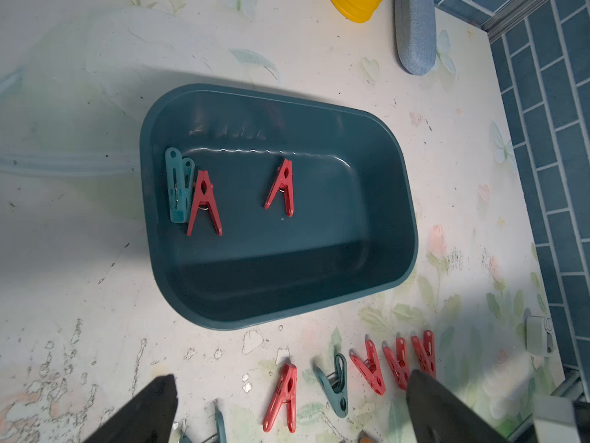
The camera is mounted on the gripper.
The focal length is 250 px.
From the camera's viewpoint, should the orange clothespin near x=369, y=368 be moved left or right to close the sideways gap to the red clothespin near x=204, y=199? left
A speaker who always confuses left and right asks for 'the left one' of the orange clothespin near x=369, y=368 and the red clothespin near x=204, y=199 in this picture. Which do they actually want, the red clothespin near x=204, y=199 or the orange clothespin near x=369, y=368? the orange clothespin
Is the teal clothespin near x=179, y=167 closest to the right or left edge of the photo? left
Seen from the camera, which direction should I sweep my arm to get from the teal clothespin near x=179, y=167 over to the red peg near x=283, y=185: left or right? right
